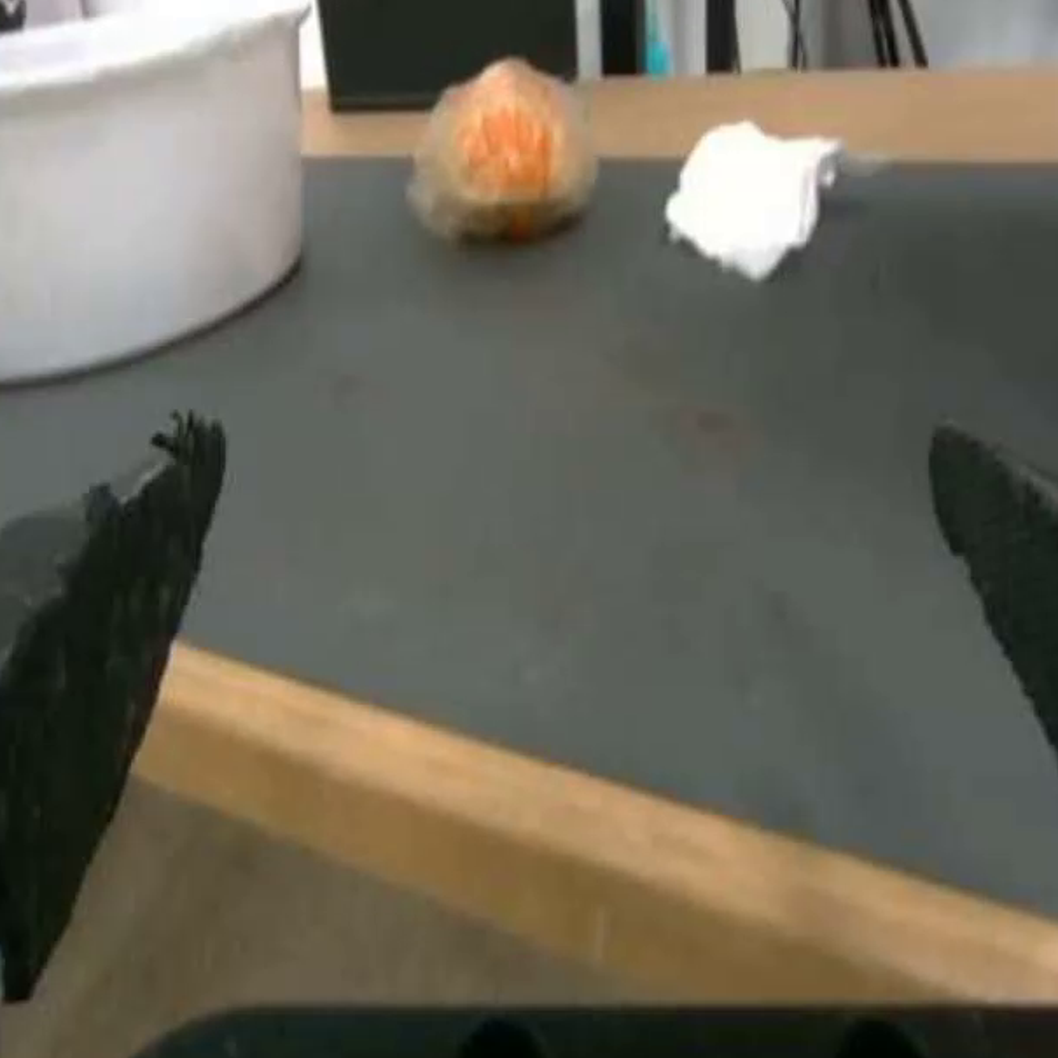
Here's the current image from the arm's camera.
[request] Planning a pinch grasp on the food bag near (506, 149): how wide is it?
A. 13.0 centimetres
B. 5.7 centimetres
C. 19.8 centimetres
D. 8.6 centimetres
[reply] D.
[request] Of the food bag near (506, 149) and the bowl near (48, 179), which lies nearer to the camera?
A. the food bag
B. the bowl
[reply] B.
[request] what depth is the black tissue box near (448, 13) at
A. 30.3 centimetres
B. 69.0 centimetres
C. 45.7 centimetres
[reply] B.
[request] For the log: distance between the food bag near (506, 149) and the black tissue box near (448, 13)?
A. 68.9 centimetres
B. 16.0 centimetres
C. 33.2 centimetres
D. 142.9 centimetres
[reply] C.
